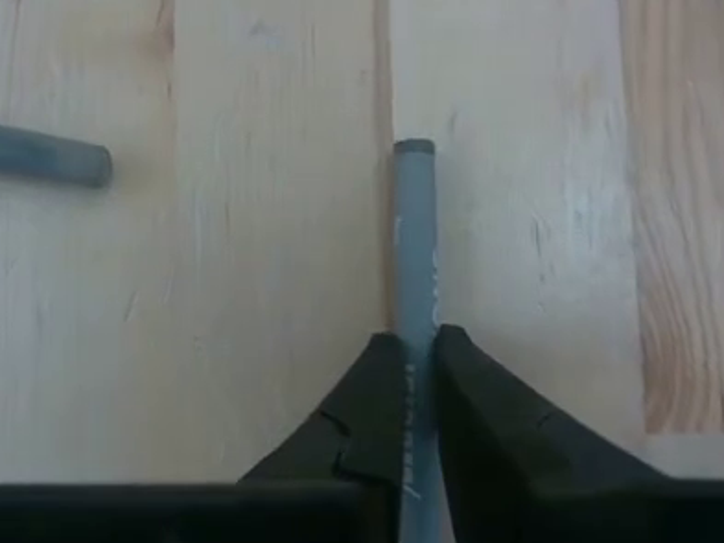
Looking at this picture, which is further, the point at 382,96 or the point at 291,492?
the point at 382,96

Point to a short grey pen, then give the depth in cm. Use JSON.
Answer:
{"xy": [413, 254], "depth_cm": 9.5}

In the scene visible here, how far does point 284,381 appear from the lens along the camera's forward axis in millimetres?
98

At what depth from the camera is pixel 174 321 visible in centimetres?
9.9

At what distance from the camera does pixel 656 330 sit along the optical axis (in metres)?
0.095

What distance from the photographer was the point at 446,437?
3.36 inches

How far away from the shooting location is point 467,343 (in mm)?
95

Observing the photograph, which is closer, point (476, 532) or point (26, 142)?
point (476, 532)

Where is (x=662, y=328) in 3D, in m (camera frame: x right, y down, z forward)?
(0.047, 0.009, 0.095)

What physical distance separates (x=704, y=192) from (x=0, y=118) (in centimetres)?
11.7

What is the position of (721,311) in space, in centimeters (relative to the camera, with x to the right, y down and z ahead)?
(5.6, 0.6, 9.4)

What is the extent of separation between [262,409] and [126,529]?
0.063 metres

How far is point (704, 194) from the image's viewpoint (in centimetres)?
9.5

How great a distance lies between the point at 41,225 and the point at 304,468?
0.068m

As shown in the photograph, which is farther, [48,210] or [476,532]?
[48,210]

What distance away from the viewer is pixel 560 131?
3.77 inches

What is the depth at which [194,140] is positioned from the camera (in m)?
0.099
